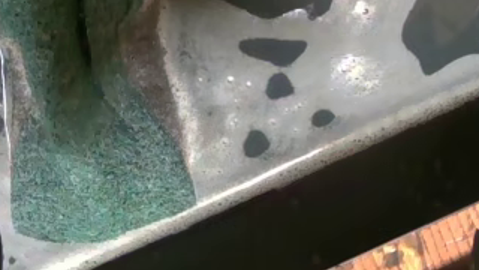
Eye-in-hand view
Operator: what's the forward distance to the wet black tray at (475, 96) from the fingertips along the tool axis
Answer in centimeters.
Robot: ~8.7 cm
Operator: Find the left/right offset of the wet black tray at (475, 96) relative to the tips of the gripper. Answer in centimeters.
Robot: right by 8.9 cm
